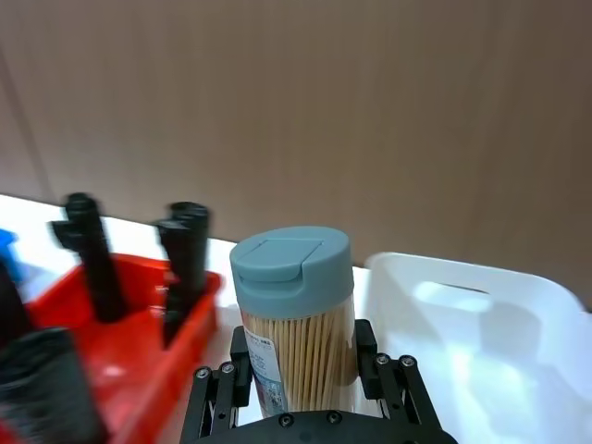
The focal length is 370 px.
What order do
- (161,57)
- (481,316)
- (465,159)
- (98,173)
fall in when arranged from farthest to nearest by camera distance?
1. (98,173)
2. (161,57)
3. (465,159)
4. (481,316)

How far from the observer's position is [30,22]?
1.679ft

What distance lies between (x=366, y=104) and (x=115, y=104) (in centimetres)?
36.9

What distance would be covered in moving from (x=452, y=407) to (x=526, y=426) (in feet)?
0.217

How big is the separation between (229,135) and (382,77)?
0.217 m

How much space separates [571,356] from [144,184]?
596 millimetres

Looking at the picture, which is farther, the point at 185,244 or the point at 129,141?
the point at 129,141

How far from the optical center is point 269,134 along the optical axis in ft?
1.605

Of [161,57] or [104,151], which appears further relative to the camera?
[104,151]

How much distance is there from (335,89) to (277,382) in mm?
376

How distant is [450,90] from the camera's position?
0.398 metres

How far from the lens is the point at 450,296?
397 millimetres

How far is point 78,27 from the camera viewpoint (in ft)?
1.615

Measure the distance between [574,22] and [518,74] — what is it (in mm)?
57

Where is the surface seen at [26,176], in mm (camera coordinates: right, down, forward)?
(-498, -86, 671)

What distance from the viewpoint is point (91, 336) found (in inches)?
16.58

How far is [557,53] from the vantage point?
0.353 m

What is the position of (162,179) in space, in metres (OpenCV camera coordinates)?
(-0.212, -0.068, 0.583)

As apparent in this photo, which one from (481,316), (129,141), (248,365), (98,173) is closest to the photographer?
(248,365)

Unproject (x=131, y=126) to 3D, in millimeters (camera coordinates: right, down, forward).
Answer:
(-246, -146, 548)

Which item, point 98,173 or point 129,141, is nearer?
point 129,141

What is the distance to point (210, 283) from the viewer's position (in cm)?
40.7

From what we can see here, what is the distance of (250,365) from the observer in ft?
0.470
